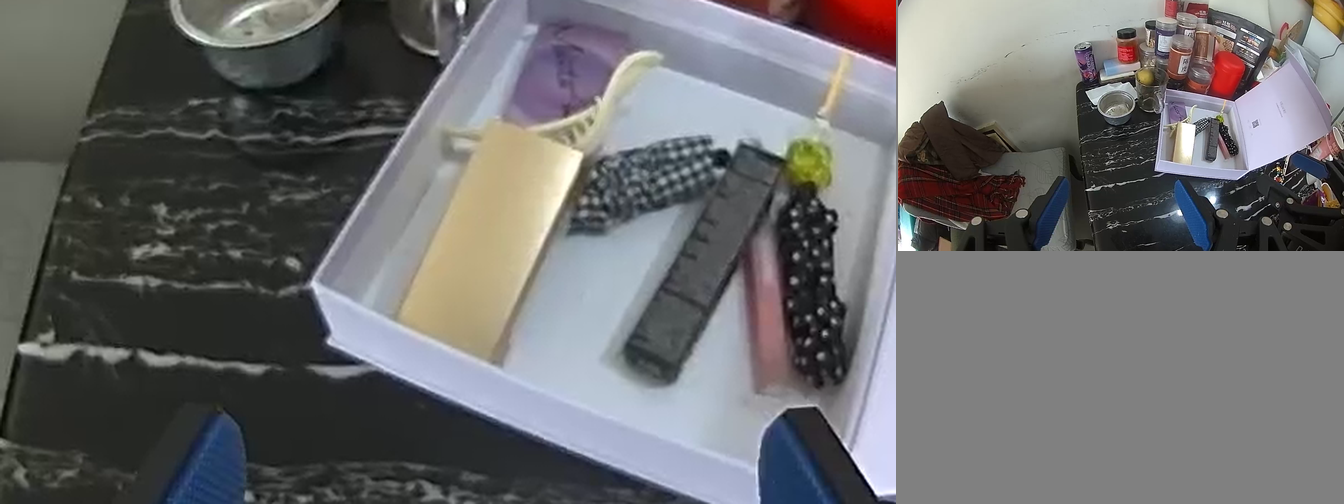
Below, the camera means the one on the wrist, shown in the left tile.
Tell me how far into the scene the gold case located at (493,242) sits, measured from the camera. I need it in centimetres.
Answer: Relative to the camera, the gold case located at (493,242) sits at a depth of 36.0 centimetres.
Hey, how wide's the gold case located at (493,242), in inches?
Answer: Edge to edge, the gold case located at (493,242) spans 1.7 inches.
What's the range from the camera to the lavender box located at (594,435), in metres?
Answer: Seen from the camera, the lavender box located at (594,435) lies at a depth of 0.334 metres.
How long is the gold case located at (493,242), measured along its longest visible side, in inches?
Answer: The longest measurement of the gold case located at (493,242) is around 3.8 inches.
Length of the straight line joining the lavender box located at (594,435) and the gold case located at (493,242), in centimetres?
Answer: The vector from the lavender box located at (594,435) to the gold case located at (493,242) has a length of 8.8 centimetres.
